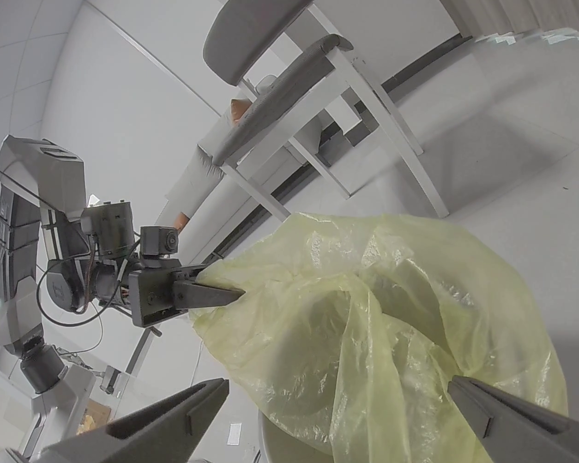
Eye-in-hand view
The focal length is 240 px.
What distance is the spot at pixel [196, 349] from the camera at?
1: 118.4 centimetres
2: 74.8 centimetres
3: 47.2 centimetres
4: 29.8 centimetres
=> 1: 118.4 centimetres
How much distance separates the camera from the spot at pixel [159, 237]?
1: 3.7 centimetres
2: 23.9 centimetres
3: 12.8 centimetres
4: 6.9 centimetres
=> 2: 23.9 centimetres
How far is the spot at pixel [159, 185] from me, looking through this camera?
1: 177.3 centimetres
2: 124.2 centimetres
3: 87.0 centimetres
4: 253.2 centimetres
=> 4: 253.2 centimetres
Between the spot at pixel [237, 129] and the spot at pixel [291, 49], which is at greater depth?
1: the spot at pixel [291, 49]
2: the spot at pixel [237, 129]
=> 1: the spot at pixel [291, 49]
